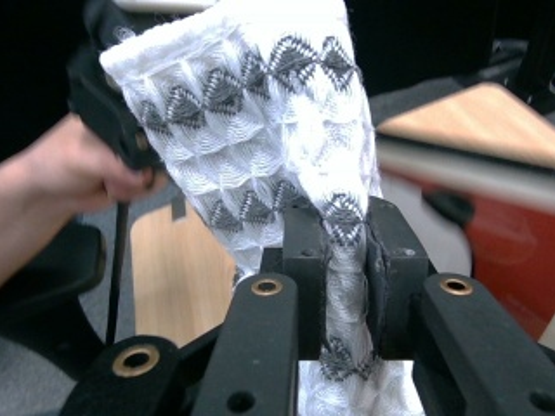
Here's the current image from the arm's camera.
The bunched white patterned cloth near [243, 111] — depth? 3.6 inches
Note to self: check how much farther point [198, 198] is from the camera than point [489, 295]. 1.6 inches
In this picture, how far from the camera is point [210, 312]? 17.5 inches
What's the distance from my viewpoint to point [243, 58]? 3.4 inches
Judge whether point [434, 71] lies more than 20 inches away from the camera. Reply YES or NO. YES
